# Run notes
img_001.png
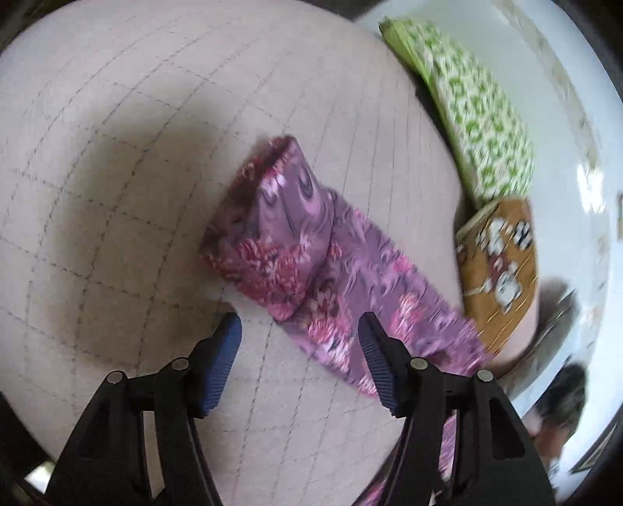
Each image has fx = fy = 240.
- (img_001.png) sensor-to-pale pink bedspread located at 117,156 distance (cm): 9.0
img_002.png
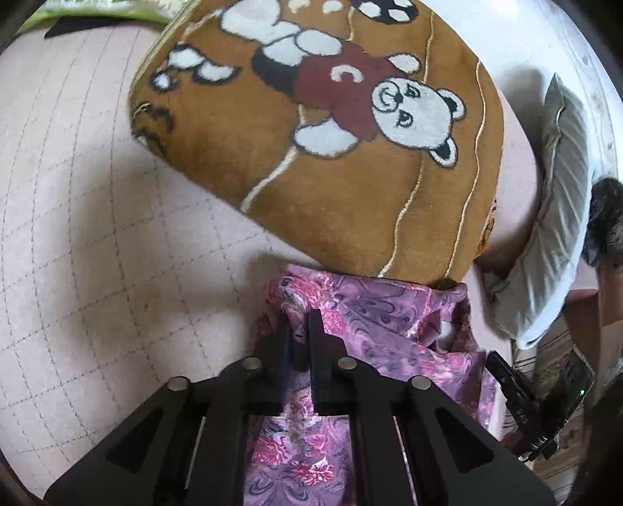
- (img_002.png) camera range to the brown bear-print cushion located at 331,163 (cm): 16.2
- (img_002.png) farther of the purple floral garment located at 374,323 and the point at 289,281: purple floral garment located at 374,323
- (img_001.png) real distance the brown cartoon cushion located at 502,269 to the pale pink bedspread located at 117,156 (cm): 64.8
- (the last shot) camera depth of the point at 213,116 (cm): 13.0
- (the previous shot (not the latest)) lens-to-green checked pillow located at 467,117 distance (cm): 33.8
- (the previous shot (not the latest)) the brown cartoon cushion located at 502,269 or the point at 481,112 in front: point at 481,112
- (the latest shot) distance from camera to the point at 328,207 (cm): 16.2
